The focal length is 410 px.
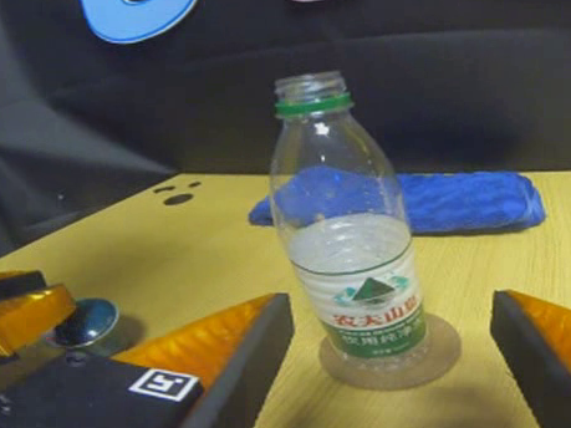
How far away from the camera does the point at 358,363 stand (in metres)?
0.232

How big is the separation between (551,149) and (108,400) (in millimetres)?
590

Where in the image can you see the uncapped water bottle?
[348,249]

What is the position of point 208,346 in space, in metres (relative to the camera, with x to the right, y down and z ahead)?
(-0.025, 0.045, 0.118)

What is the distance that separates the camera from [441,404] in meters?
0.199

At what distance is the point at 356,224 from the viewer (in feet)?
0.587

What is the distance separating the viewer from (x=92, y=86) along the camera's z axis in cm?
69.4

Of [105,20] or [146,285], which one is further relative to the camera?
[105,20]

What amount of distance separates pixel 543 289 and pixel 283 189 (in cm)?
22.3

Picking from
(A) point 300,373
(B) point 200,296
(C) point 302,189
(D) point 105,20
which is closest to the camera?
(C) point 302,189

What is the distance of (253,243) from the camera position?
486 mm

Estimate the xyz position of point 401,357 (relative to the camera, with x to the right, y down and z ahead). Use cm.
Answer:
(6.5, 9.9, 22.5)

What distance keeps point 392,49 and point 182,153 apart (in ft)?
1.416

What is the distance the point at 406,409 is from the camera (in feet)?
0.668

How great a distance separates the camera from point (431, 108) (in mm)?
515

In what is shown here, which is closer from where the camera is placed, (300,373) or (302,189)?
(302,189)

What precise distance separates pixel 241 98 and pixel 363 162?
0.504 metres

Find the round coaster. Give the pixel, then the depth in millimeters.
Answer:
(437, 358), 229 millimeters

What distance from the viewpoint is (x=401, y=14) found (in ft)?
1.488
